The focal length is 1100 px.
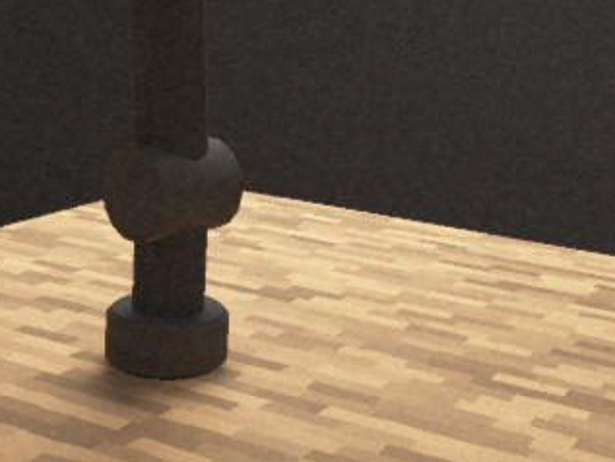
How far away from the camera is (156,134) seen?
2.148ft

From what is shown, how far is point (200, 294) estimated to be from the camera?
690mm

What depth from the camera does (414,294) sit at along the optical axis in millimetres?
876

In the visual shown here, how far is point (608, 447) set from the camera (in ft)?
2.035

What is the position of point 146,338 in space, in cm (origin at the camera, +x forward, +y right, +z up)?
(66.6, -9.6, -6.4)

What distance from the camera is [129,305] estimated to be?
69.8cm

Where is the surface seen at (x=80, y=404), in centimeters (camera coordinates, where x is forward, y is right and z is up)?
(63.4, -12.9, -9.8)

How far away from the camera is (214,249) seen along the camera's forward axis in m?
0.968

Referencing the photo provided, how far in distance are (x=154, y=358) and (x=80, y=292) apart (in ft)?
0.600

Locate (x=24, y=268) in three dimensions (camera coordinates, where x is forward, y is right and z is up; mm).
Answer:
(880, -225, -30)

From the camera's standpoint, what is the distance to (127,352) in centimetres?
67.3

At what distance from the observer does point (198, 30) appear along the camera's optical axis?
2.148 ft

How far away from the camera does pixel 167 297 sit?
2.218 ft
